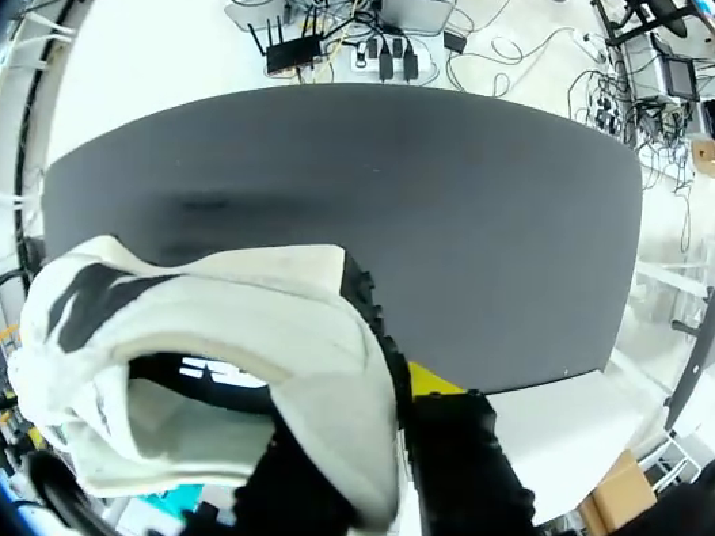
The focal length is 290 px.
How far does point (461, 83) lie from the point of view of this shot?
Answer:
It's 0.897 m away.
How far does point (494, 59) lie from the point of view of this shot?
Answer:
It's 0.855 m away.
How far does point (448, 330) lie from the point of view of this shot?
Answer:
It's 0.339 m away.
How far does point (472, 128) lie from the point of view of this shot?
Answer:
It's 0.278 m away.
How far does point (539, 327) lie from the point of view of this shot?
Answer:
It's 0.336 m away.
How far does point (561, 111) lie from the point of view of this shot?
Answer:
It's 0.890 m away.
